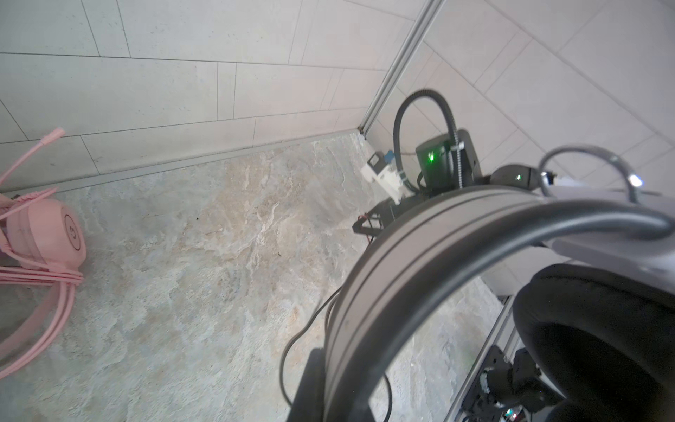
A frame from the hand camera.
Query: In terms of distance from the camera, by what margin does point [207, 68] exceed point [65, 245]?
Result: 5.1in
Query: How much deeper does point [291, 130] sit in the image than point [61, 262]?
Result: 15.9in
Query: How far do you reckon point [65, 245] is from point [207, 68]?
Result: 13.8in
